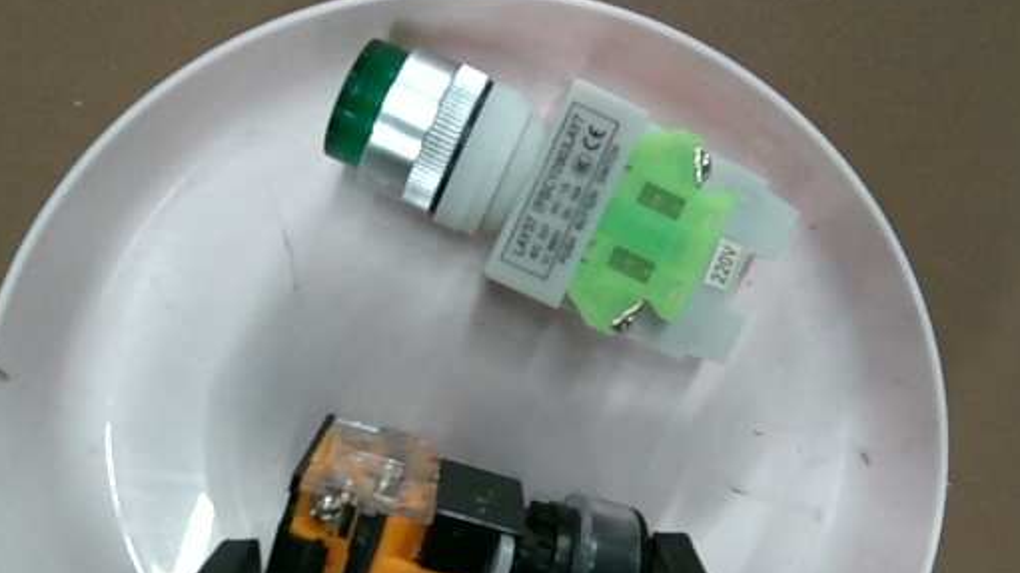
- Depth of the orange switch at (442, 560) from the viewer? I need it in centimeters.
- 12.7 centimeters
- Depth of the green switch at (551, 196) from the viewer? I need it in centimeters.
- 13.0 centimeters
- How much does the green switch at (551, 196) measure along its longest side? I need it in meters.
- 0.079 meters
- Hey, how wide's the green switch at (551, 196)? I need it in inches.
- 1.4 inches
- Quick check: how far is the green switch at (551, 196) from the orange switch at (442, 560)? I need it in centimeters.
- 6.3 centimeters
